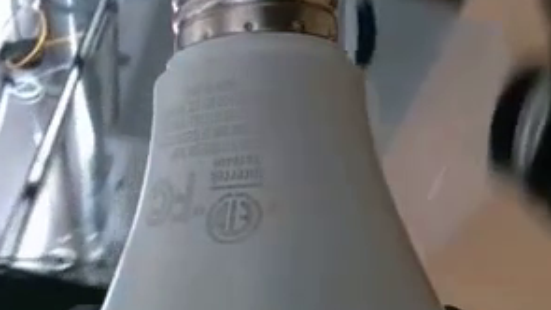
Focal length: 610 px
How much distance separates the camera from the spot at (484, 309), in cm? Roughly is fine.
86 centimetres
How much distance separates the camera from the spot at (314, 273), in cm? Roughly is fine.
8 centimetres
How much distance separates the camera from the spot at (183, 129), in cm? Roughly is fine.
10 centimetres
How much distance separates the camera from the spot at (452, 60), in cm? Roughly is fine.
88 centimetres
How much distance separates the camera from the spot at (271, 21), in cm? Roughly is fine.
10 centimetres
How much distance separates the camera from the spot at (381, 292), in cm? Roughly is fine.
9 centimetres
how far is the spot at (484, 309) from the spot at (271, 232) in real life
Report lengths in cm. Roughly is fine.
85 centimetres
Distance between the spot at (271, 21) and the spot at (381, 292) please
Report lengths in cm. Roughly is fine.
5 centimetres
